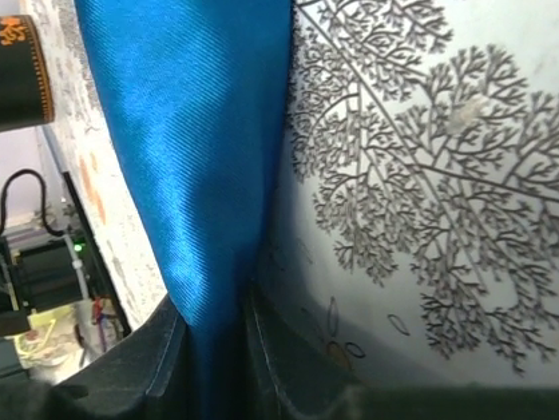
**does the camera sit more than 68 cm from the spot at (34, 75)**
nope

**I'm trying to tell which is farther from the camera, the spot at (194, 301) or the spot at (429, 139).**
the spot at (194, 301)

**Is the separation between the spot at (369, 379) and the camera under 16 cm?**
yep

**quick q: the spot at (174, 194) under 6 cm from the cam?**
nope

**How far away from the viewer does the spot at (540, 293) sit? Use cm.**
7.6 cm

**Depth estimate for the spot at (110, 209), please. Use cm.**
34.2 cm

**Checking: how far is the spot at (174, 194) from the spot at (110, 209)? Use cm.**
24.8 cm

